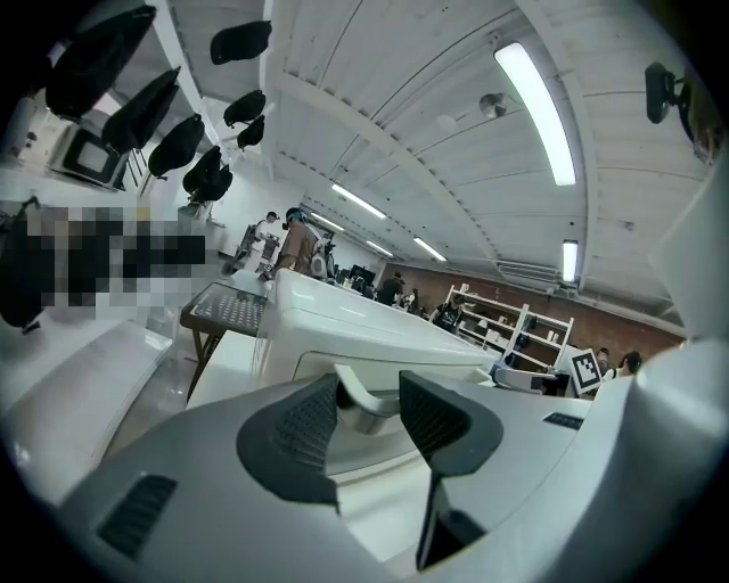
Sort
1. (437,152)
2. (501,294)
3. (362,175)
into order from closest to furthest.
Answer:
1. (437,152)
2. (362,175)
3. (501,294)

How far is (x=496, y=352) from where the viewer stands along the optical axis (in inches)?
115.27

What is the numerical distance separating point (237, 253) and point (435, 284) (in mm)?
5315

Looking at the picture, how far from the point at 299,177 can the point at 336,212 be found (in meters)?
1.65

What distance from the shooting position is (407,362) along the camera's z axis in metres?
0.14

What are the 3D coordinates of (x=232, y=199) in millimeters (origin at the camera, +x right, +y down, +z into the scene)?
(-3090, -2082, 3144)

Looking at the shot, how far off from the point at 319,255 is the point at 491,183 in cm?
229.0

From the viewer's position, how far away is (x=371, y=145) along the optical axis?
6.474 ft

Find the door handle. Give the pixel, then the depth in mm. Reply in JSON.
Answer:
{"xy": [361, 400], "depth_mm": 103}

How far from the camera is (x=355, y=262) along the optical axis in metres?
5.37

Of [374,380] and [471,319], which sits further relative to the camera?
[471,319]

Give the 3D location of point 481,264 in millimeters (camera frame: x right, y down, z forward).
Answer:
(2972, -624, 3912)

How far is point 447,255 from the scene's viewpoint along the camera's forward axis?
446.4 centimetres

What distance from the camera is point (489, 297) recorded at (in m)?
3.65

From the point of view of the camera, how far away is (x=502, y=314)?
3.27 metres

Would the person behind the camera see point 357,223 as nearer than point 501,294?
No

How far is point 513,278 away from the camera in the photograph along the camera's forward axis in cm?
328.1

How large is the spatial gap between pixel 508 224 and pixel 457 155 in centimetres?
153.2
